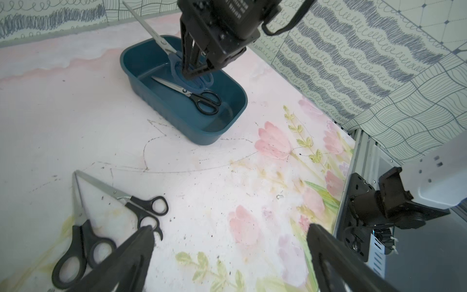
Checking alignment with the small scissors @ <141, 207>: does the arm go left or right?
left
What lateral offset do the fingertips have to make up to be aligned with the black scissors @ <198, 98> (millimetres)? Leave out the unit. Positive means right.
-75
How far must I push the gripper forward so the fingertips line up with the small scissors @ <141, 207> (millimetres)? Leave out the unit.
125
Tell me how much farther the gripper must advance to line up with the black scissors @ <198, 98>. Report lengths in millimetres. Leave out the unit.
326
